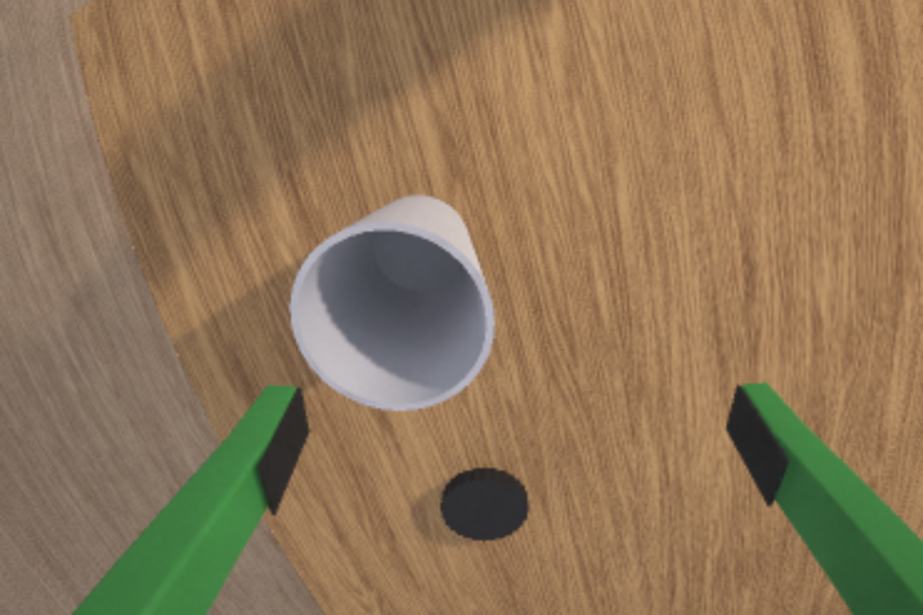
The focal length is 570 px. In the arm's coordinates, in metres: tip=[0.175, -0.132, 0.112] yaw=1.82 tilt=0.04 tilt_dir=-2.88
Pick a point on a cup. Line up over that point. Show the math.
Cup: pixel (396, 307)
Where the gripper would land: (501, 210)
Offset right in the image ≈ -0.053 m
Offset up in the image ≈ -0.045 m
Image right, in the arm's axes = (cos(yaw), sin(yaw)) = (cos(1.82), sin(1.82)) = (-0.247, 0.969)
Image up, in the arm's axes = (-sin(yaw), cos(yaw)) = (-0.969, -0.247)
Move = offset right × image right + offset up × image up = -0.053 × (-0.247, 0.969) + (-0.045) × (-0.969, -0.247) = (0.057, -0.040) m
New position = tip + move = (0.175, -0.132) + (0.057, -0.040) = (0.232, -0.172) m
Length of the move = √(0.057² + (-0.040)²) = 0.070 m
Lined up already (within 0.02 m)? 0.070 ≥ 0.02, so no
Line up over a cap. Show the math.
Cap: pixel (483, 504)
Where the gripper would land: (501, 210)
Offset right in the image ≈ -0.007 m
Offset up in the image ≈ -0.190 m
Image right, in the arm's axes = (cos(yaw), sin(yaw)) = (cos(1.82), sin(1.82)) = (-0.247, 0.969)
Image up, in the arm's axes = (-sin(yaw), cos(yaw)) = (-0.969, -0.247)
Move = offset right × image right + offset up × image up = -0.007 × (-0.247, 0.969) + (-0.190) × (-0.969, -0.247) = (0.186, 0.040) m
New position = tip + move = (0.175, -0.132) + (0.186, 0.040) = (0.361, -0.092) m
Length of the move = √(0.186² + 0.040²) = 0.190 m
Lined up already (within 0.02 m)? 0.190 ≥ 0.02, so no
